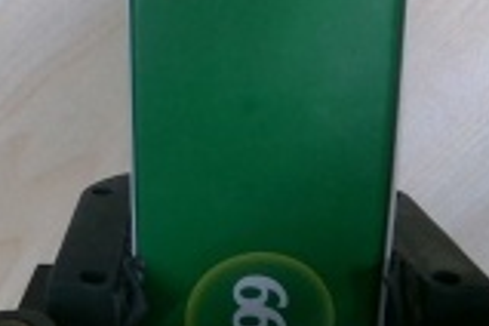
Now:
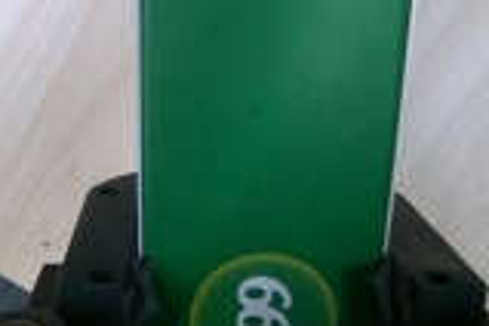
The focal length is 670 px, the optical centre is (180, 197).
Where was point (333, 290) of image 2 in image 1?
moved
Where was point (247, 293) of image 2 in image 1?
moved
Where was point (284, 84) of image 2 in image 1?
moved
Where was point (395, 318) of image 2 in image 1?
on the gripper
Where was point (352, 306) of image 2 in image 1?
on the gripper
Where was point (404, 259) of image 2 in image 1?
on the gripper
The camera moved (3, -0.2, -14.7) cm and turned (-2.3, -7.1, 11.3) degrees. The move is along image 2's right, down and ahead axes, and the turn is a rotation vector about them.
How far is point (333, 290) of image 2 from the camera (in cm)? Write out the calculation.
In image 1: it moved, so can't triangulate
Depth: about 8.5 cm
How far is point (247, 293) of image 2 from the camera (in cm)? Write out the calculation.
In image 1: it moved, so can't triangulate
Depth: about 8.5 cm
